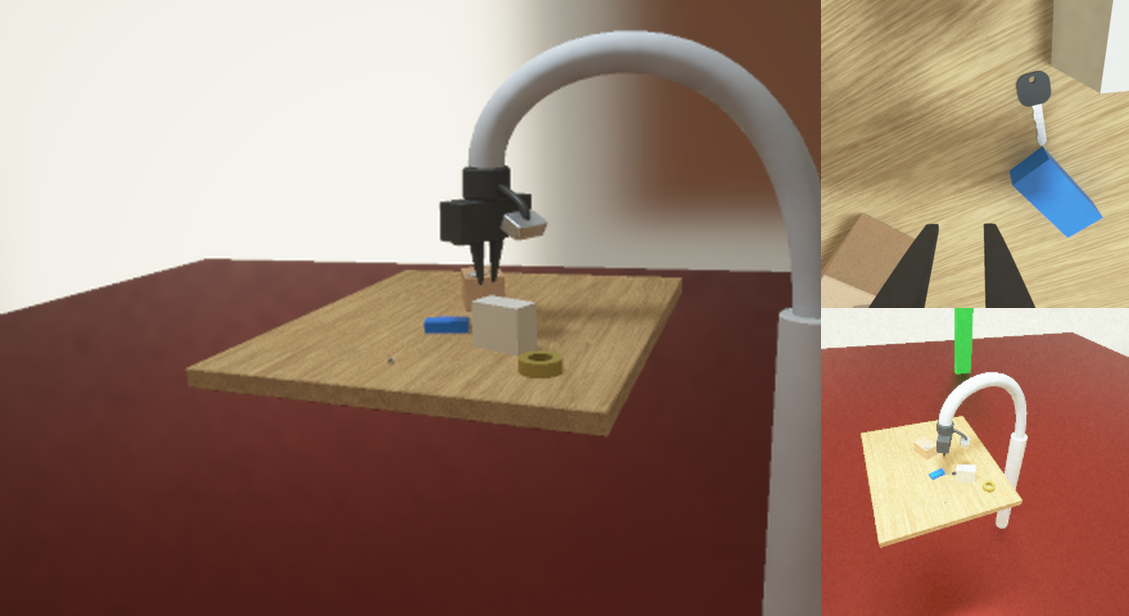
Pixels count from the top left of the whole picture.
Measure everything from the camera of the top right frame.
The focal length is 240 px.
Checking: how far is the key at (1035, 98) from my camera right now (inches)? Digits only.
6.0
The spot at (1122, 164) is how far from the camera (inches)? Digits only.
6.9
In this picture, how far from the camera is the block at (1054, 193) (inches)? Digits only.
6.5
What's the as-the-crow-flies distance from the key at (1035, 98) to the spot at (987, 19) (inches)? Digits only.
2.1
does the spot at (987, 19) exceed 7 in in distance from the camera
Write 1 for yes and 0 for no.
0
